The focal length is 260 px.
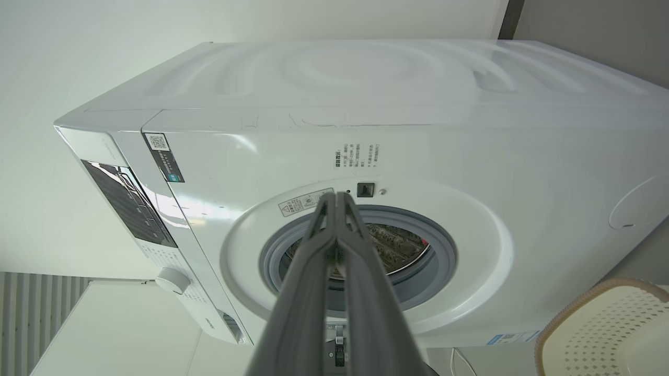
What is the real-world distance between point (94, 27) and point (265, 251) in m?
0.847

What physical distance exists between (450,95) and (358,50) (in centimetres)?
29.6

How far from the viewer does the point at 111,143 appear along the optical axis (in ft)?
0.930

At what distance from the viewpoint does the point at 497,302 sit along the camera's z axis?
48.9 centimetres

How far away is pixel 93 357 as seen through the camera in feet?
3.609

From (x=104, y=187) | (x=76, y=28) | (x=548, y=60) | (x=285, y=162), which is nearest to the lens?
(x=285, y=162)

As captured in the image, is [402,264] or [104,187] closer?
[104,187]

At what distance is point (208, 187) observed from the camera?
31.5 cm

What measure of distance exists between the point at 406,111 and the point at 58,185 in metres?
1.451

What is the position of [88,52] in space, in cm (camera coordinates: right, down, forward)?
(-73.7, -40.0, 73.7)

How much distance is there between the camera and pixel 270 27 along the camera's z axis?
0.721 m

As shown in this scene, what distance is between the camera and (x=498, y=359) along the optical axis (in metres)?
0.820

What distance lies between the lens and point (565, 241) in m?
0.374

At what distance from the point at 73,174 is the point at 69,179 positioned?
46 millimetres

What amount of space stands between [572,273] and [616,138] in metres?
0.289

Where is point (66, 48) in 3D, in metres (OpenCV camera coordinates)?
(-0.802, -0.412, 0.726)

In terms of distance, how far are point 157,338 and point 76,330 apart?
46.3cm

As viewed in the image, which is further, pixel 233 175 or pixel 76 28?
pixel 76 28

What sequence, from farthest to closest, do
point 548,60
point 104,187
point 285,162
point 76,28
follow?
point 76,28 → point 548,60 → point 104,187 → point 285,162

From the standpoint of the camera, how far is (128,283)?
4.694 ft

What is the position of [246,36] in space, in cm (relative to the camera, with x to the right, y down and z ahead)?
(-24.5, -42.5, 72.8)

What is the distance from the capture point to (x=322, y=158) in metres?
0.285
